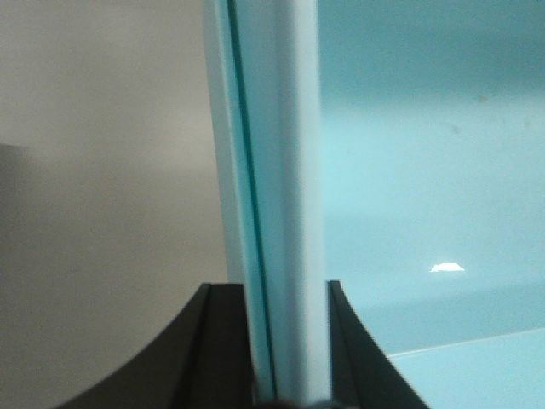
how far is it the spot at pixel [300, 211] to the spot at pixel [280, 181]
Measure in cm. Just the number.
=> 0.8
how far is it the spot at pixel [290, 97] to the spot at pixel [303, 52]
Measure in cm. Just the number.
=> 0.7
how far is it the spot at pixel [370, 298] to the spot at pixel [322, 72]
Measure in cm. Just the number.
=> 10.8
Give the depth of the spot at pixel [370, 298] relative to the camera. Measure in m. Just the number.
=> 0.202
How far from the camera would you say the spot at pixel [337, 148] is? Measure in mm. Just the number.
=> 195
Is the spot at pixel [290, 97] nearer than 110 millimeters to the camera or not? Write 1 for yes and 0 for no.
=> 1
